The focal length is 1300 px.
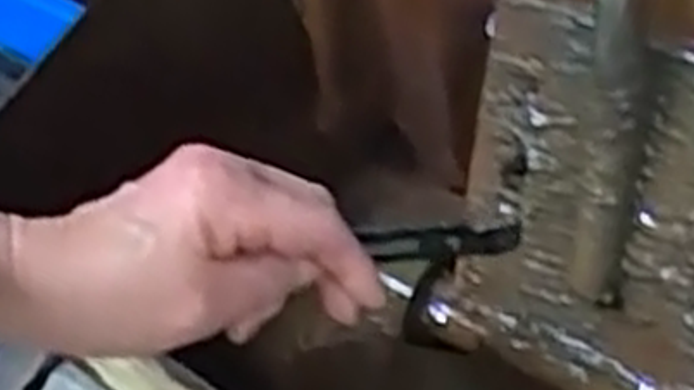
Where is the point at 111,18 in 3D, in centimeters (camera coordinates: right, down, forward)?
(-13.0, -9.8, 74.1)

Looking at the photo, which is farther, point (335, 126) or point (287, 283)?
point (335, 126)

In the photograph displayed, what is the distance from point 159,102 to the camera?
0.752 metres

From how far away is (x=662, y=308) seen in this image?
0.574 m

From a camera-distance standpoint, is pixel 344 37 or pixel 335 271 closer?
pixel 335 271

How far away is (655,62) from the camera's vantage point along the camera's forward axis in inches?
21.06

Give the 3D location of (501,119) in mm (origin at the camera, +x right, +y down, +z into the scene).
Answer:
(71, -35, 598)

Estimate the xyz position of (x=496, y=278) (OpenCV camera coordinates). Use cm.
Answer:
(7.2, 4.1, 62.6)

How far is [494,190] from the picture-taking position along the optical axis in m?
0.612

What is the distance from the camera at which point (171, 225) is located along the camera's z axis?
447mm

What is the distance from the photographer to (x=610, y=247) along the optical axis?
55.9 centimetres

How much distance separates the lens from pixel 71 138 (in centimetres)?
79.0

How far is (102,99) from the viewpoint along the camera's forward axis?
0.769 metres

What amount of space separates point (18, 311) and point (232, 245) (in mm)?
75

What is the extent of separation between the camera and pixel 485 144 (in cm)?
60.4

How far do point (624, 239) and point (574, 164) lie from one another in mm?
41

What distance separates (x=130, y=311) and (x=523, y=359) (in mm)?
242

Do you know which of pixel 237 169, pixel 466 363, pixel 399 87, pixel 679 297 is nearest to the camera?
pixel 237 169

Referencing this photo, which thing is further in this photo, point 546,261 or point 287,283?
point 546,261

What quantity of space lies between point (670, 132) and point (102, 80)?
1.167 feet

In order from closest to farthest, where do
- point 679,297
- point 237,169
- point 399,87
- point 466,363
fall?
1. point 237,169
2. point 679,297
3. point 466,363
4. point 399,87

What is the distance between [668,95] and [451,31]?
0.583 ft

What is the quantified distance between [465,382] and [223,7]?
0.241 m
